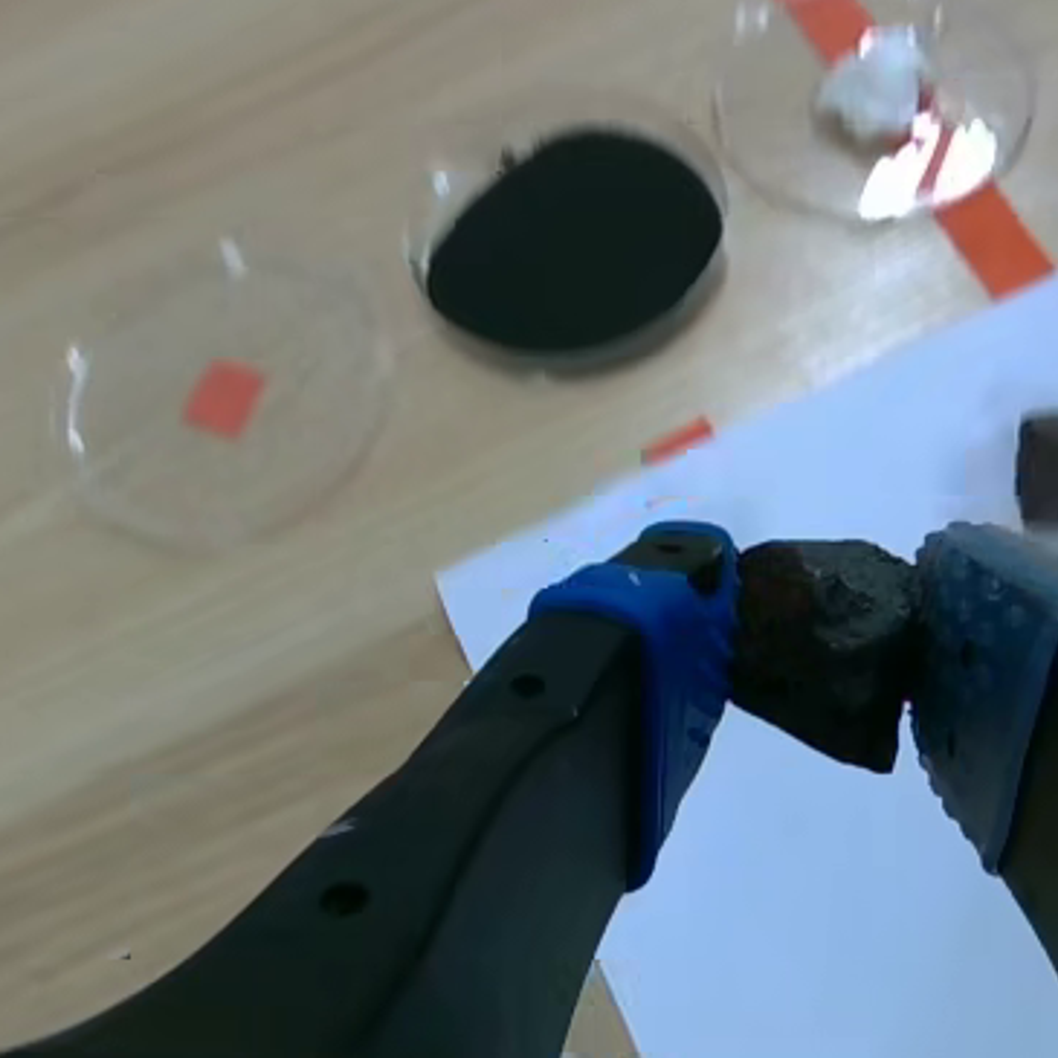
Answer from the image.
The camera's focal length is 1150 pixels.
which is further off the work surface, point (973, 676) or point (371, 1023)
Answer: point (371, 1023)
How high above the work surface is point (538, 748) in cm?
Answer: 16.5
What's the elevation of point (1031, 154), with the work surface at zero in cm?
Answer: 0.0
